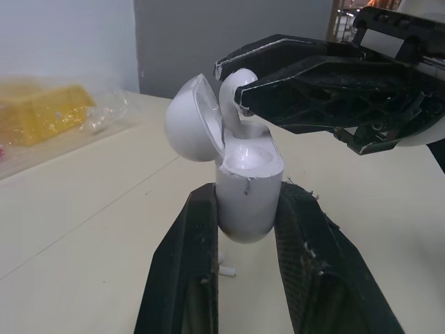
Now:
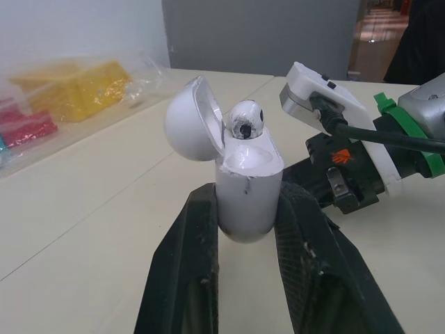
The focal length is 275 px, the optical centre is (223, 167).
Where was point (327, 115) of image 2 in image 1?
moved
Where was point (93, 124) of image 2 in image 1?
[46, 151]
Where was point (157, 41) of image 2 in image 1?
[127, 66]
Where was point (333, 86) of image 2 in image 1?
moved
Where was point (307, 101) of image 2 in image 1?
hidden
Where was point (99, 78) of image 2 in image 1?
[58, 104]
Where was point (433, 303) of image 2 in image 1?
out of view
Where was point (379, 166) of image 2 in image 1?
hidden
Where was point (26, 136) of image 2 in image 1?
out of view
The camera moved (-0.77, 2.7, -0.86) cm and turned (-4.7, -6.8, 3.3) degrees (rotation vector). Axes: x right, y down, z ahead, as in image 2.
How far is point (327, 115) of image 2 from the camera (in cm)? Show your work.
Match in image 1: it moved, so can't triangulate
Depth ≈ 14.1 cm
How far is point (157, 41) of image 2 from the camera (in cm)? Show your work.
Match in image 1: (127, 66)
Lens distortion: small
Corrected for the turn = (127, 66) rotated by (4.7, 6.8, -3.3) degrees = (154, 48)
Disparity in y = 48 - 41 = 7 px, too small to triangulate
Depth ≈ 79.1 cm
